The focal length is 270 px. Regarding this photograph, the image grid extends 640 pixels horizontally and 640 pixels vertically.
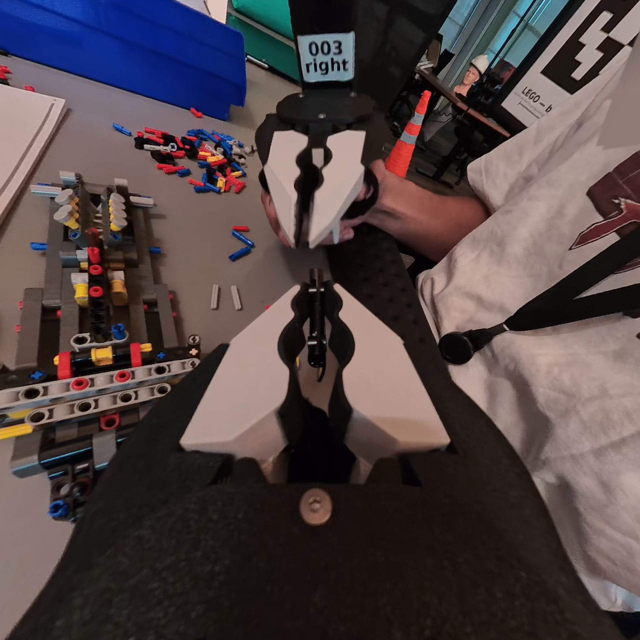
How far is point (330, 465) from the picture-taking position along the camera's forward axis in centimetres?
17.4

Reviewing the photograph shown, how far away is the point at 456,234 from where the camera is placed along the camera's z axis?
14.25 inches

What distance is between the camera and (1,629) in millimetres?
97

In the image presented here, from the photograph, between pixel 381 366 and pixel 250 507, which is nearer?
pixel 250 507

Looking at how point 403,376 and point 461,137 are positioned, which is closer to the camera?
point 403,376

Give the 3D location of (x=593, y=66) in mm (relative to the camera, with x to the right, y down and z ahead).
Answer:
(480, -445, 472)

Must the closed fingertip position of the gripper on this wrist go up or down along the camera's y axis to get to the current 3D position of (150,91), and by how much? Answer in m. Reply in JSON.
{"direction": "up", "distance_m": 0.277}

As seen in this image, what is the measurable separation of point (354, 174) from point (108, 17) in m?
0.355

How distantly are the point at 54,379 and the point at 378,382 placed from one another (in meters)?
0.150

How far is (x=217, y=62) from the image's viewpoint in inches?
13.12

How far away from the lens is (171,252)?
0.223 m

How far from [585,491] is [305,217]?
27.1cm

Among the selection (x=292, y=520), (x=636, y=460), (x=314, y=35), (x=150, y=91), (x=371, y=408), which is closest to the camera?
(x=292, y=520)

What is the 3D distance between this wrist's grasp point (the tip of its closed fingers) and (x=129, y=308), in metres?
0.123

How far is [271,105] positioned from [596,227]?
1.791 ft

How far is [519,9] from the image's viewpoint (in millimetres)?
4133

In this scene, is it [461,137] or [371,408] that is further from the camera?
[461,137]

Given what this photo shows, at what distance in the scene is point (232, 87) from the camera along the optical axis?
360 millimetres

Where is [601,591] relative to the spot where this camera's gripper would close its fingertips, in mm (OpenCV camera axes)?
(227, 234, 64)

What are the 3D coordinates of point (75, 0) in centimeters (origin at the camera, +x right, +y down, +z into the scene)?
(-24.2, -31.6, 26.6)

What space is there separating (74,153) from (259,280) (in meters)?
0.202

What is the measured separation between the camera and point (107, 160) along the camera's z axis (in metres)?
0.254

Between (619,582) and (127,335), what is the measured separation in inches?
13.84

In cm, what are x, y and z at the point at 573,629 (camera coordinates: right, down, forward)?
(3.6, 4.3, 3.8)

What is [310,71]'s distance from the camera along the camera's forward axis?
20.3cm

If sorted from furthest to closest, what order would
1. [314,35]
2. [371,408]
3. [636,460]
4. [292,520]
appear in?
[314,35] > [636,460] > [371,408] > [292,520]

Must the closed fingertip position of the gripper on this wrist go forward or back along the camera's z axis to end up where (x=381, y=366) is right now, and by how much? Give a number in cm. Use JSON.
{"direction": "back", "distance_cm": 6.6}
